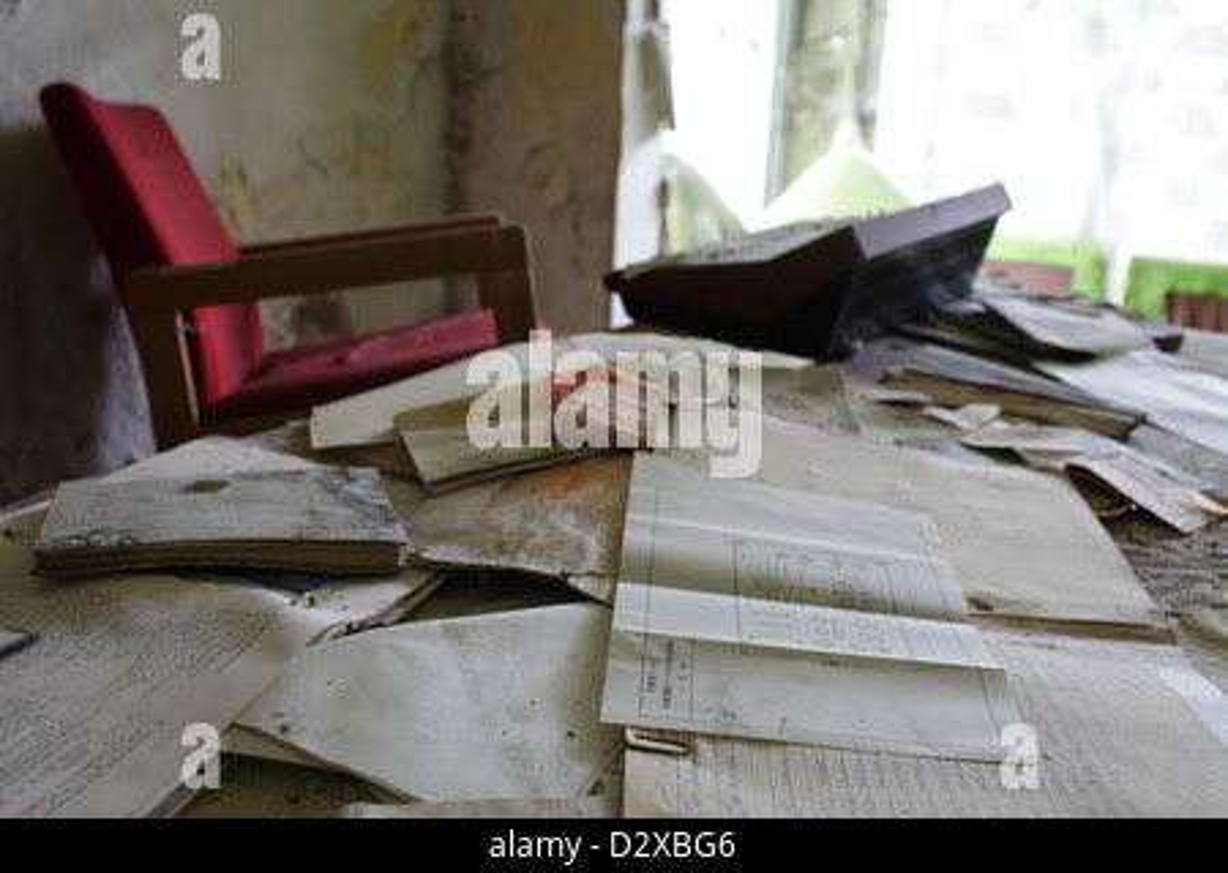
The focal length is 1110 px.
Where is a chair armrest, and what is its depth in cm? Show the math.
Position in the image: (347, 271)
Endpoints: (124, 287), (528, 265)
Size in the image = sqrt((528 - 124)^2 + (287 - 265)^2) = 405 px
Physical size: about 50.4 cm
Distance = focal length * physical size / size in the image = 1110 * 50.4 / 405 = 138.1 cm
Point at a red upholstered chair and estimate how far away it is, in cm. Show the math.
Position in the image: (230, 279)
Endpoints: (94, 225), (519, 339)
Size in the image = sqrt((519 - 94)^2 + (339 - 225)^2) = 440 px
Physical size: about 55.8 cm
Distance = focal length * physical size / size in the image = 1110 * 55.8 / 440 = 140.8 cm
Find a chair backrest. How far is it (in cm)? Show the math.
Position in the image: (154, 219)
Endpoints: (64, 83), (246, 375)
Size in the image = sqrt((246 - 64)^2 + (375 - 83)^2) = 344 px
Physical size: about 43.5 cm
Distance = focal length * physical size / size in the image = 1110 * 43.5 / 344 = 140.4 cm
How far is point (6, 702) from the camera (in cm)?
67.8
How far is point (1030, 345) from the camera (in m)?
1.42
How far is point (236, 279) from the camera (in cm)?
133.0
